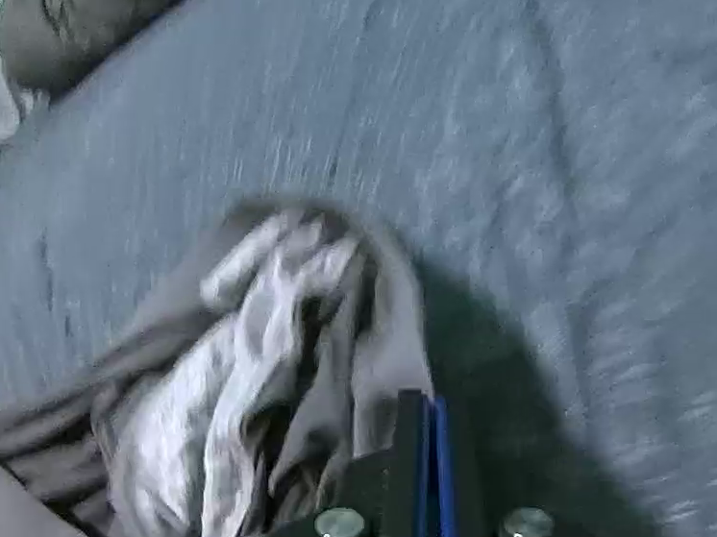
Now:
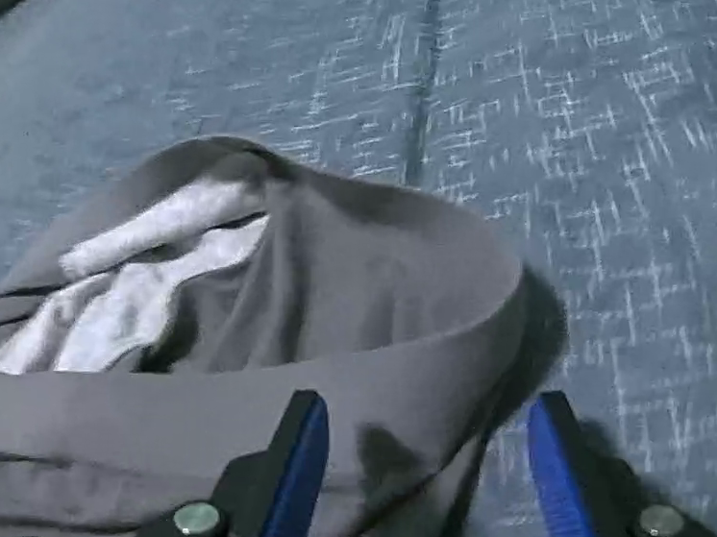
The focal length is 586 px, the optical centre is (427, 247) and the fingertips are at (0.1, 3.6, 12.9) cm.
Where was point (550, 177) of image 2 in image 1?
[695, 166]
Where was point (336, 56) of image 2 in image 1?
[459, 79]
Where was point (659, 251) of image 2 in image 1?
out of view
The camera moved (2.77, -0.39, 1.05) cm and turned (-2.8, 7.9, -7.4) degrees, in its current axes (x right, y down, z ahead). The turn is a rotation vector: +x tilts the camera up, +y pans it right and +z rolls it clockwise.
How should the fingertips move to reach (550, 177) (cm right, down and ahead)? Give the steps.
Same point in image 1: (695, 166)
Lens distortion: too large to triangulate
Estimated depth ≈ 16.7 cm
Right of the camera = (x − centre x) × depth ÷ focal length = (550 − 427) × 16.7 ÷ 586 = 3.5 cm
Down from the camera = (y − centre y) × depth ÷ focal length = (177 − 247) × 16.7 ÷ 586 = -2.0 cm
Offset = (right, down, depth) − fingertips = (3.5, -2.0, 16.7) − (0.1, 3.6, 12.9) = (3.4, -5.6, 3.8) cm
Between the fingers? no
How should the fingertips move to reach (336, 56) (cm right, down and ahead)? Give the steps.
Same point in image 1: (459, 79)
Lens distortion: too large to triangulate
Estimated depth ≈ 24.6 cm
Right of the camera ≈ -4.0 cm
Down from the camera ≈ -8.4 cm
Offset = (right, down, depth) − fingertips = (-4.0, -8.4, 24.6) − (0.1, 3.6, 12.9) = (-4.1, -12.0, 11.7) cm
Between the fingers? no
